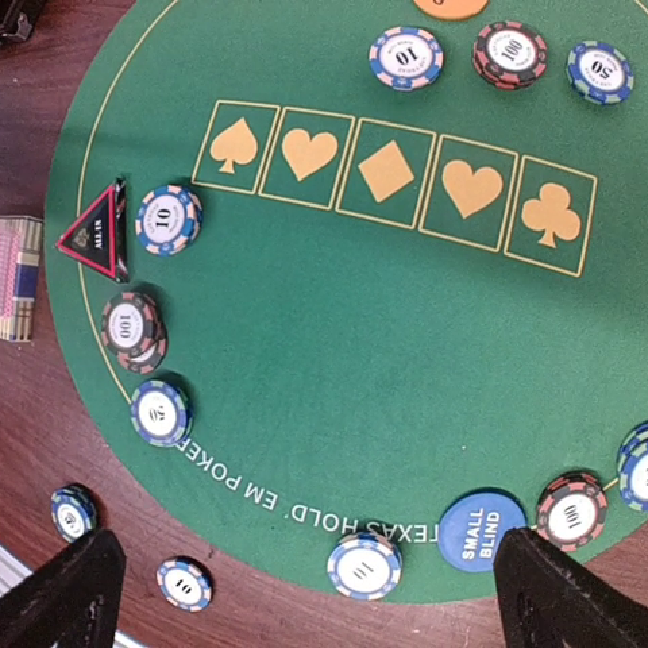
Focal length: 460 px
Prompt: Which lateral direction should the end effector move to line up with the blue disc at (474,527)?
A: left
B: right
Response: B

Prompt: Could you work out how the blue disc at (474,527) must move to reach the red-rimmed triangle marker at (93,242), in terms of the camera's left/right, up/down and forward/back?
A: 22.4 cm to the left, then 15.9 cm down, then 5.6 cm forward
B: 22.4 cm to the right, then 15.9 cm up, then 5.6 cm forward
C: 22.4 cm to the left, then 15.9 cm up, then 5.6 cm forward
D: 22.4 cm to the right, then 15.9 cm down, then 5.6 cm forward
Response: C

